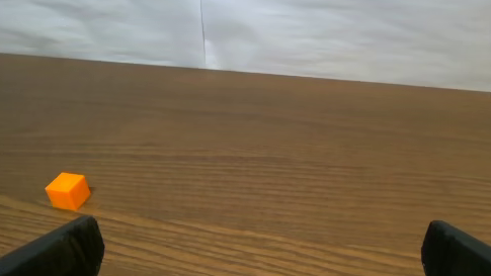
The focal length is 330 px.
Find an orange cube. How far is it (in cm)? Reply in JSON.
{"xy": [68, 191], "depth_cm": 32.9}
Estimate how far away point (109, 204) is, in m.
0.349
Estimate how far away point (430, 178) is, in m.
0.393
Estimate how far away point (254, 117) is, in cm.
50.7
